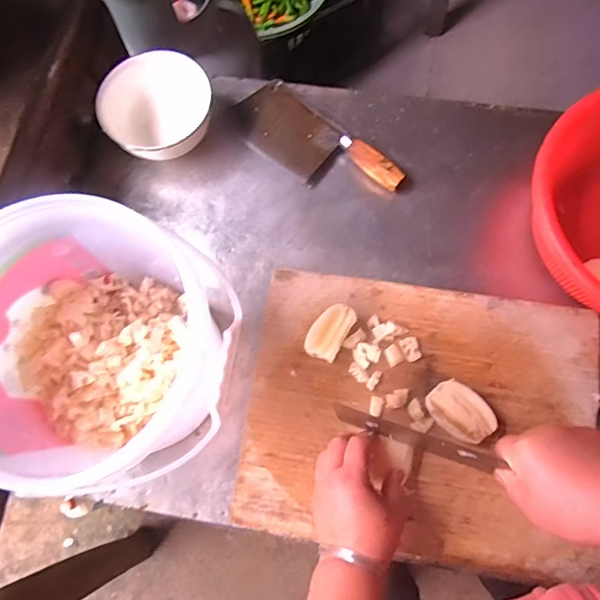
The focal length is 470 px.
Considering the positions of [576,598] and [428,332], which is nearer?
[576,598]

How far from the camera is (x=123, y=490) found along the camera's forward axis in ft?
1.822

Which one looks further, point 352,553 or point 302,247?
point 302,247

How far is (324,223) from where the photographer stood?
24.70 inches

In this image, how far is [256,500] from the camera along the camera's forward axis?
1.721 feet

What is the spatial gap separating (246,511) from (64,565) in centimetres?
50.3

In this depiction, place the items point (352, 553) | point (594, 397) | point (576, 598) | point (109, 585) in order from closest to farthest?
point (576, 598)
point (352, 553)
point (594, 397)
point (109, 585)

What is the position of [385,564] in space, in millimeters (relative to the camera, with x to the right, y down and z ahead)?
(75, 232, 414)

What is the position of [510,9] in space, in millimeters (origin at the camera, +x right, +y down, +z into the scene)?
(609, -840, 1365)

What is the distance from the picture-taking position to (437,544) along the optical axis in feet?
1.648

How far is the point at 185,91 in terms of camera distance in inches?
24.49

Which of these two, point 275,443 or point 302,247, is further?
point 302,247

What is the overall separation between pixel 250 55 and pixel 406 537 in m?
0.864

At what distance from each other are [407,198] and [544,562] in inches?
17.84

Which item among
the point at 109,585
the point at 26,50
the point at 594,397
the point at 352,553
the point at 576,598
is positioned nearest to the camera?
the point at 576,598

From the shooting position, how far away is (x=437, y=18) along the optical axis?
1384mm

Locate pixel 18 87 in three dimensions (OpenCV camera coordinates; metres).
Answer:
(-0.336, -0.253, 0.562)

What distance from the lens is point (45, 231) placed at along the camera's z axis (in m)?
0.445

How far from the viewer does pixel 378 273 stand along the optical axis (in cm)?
61.0

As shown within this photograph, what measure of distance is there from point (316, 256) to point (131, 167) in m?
0.304

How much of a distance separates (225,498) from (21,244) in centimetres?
34.8

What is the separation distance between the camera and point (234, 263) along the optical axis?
62.4 centimetres

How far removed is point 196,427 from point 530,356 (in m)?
0.404
